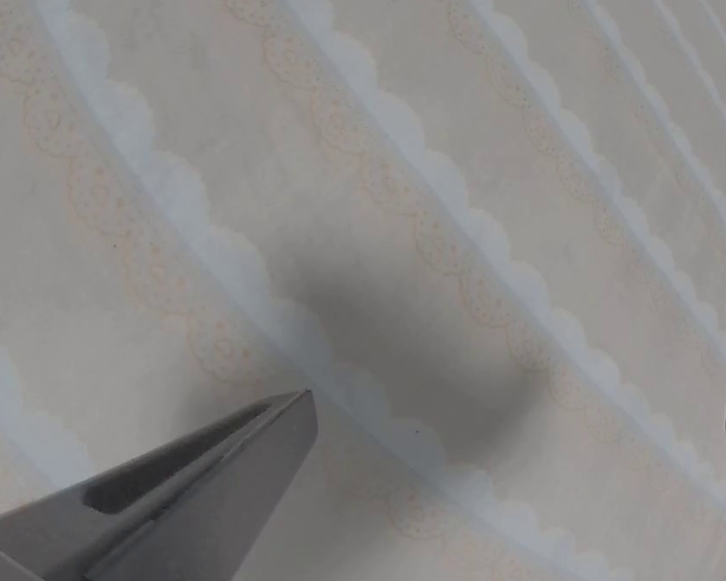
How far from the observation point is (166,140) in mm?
137

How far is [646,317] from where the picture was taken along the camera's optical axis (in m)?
0.198

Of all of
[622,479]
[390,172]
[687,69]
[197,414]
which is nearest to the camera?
[197,414]

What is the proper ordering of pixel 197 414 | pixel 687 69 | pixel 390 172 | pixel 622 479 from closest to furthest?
pixel 197 414 < pixel 390 172 < pixel 622 479 < pixel 687 69

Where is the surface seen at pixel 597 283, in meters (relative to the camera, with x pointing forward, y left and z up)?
(0.188, -0.105, 0.000)

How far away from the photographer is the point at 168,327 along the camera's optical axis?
0.137 metres

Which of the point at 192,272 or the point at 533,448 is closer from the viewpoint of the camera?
the point at 192,272

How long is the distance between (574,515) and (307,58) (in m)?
0.215

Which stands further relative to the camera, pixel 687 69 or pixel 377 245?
pixel 687 69

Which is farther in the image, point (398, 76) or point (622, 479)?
point (622, 479)

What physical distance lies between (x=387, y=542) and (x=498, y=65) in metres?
0.194

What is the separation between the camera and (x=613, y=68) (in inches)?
7.80

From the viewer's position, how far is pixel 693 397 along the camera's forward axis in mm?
208

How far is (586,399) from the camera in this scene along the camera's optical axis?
0.184 metres

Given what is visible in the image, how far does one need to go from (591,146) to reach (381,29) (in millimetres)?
115

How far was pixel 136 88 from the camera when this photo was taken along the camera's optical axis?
0.438 ft

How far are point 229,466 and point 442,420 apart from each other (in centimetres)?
10.1

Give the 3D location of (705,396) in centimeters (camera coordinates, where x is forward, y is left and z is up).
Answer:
(21.2, -18.9, -7.3)

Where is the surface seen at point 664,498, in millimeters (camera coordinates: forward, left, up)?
(199, -148, -120)

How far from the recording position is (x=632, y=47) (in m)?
0.205

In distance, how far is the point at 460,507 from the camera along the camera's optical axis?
164mm

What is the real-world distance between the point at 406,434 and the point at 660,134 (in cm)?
21.1

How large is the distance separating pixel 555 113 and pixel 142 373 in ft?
0.627
